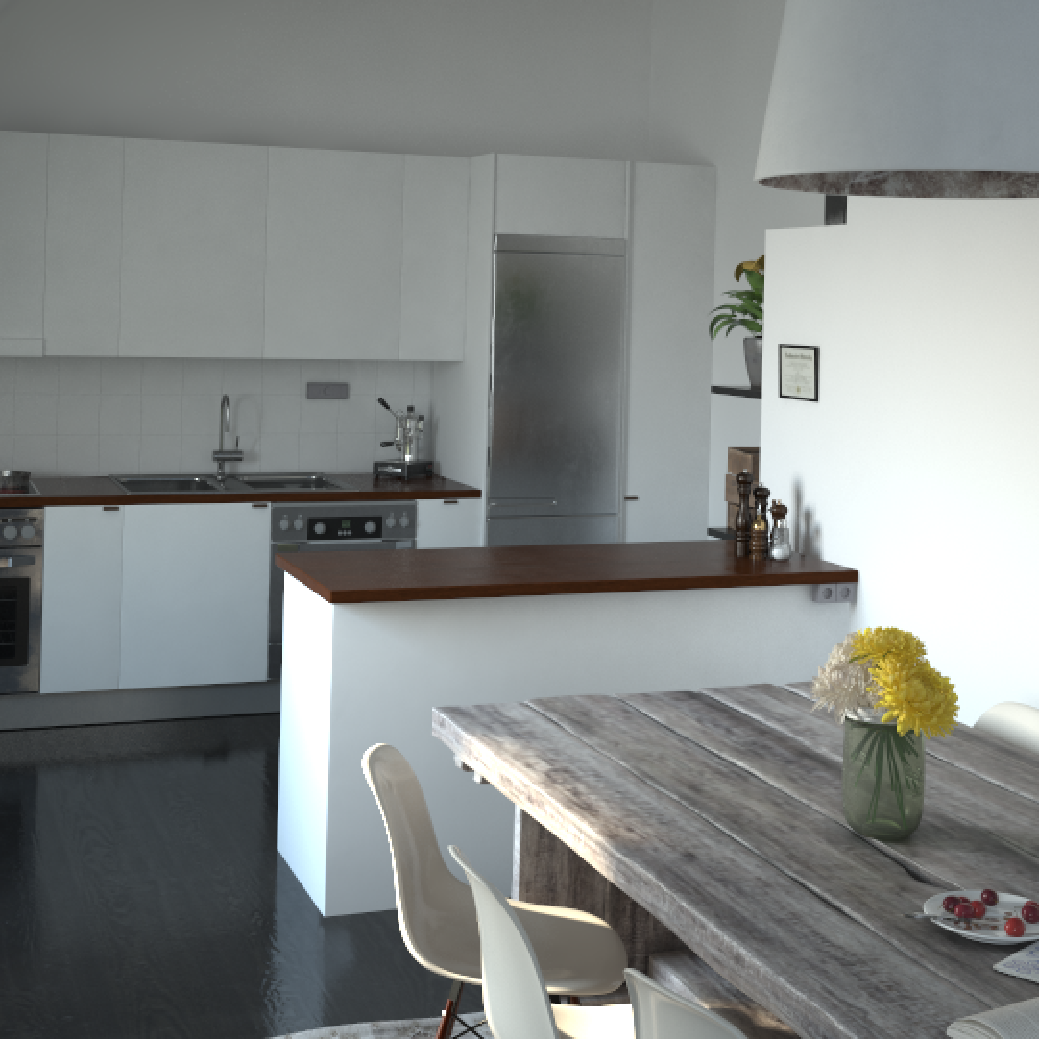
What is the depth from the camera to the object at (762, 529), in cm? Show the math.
Opposite edges: (761, 499), (760, 560)
Real size across the view ≈ 19.7 cm
Size in the image = √((761 − 760)² + (560 − 499)²) = 61 px
Focal length ≈ 1700 px
Distance = focal length × real size / size in the image = 1700 × 19.7 / 61 = 549.0 cm
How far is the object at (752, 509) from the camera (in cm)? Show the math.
Opposite edges: (746, 471), (745, 557)
Real size across the view ≈ 28.2 cm
Size in the image = √((746 − 745)² + (557 − 471)²) = 86 px
Distance = focal length × real size / size in the image = 1700 × 28.2 / 86 = 557.4 cm
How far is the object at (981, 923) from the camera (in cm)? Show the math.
Opposite edges: (923, 917), (1018, 913)
Real size across the view ≈ 14.4 cm
Size in the image = √((1018 − 923)² + (917 − 913)²) = 95 px
Distance = focal length × real size / size in the image = 1700 × 14.4 / 95 = 257.7 cm
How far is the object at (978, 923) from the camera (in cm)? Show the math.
Opposite edges: (941, 920), (1008, 920)
Real size across the view ≈ 10.3 cm
Size in the image = 1008 − 941 = 67 px
Distance = focal length × real size / size in the image = 1700 × 10.3 / 67 = 261.3 cm
